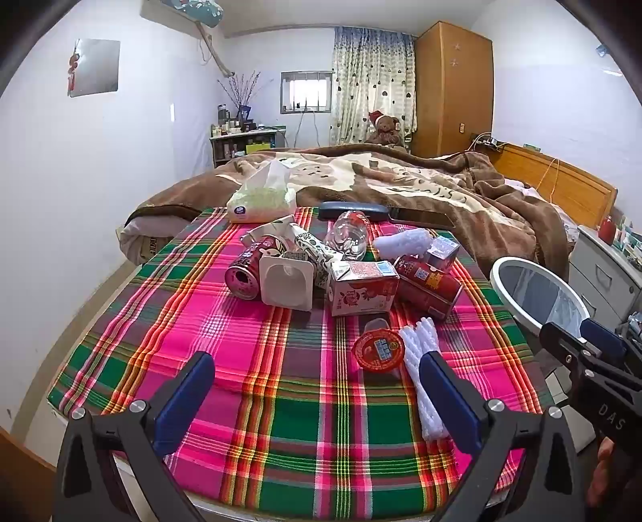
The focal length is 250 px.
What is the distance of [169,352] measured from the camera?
0.219 m

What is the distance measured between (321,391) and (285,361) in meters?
0.047

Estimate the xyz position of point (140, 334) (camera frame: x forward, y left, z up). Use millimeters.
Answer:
(233, 212, -63)

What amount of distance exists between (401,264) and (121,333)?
35.3 cm

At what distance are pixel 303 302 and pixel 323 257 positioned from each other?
0.055 meters

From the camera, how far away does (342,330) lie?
25.7 centimetres

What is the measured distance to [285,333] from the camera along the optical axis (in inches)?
9.91

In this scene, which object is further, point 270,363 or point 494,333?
point 494,333

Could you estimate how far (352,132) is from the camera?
7.586ft

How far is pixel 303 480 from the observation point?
0.431 ft

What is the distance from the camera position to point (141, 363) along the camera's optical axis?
0.201m

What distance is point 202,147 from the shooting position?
6.295ft

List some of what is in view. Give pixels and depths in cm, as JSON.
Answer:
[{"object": "red-lidded jelly cup", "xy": [378, 348], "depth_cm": 20.3}, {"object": "red can", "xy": [250, 268], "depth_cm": 27.2}, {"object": "red-and-white carton", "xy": [363, 290], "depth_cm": 25.6}, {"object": "plaid cloth", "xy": [281, 402], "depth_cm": 18.6}, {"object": "white foam sleeve", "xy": [414, 360], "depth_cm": 19.9}, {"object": "white square cup", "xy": [286, 286], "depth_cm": 27.3}]

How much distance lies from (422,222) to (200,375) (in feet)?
1.674

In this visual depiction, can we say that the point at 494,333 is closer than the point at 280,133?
Yes

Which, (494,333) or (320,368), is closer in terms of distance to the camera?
(320,368)

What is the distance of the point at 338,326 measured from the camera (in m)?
0.262

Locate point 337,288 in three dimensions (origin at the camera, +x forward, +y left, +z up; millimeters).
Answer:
(247, -19, -7)
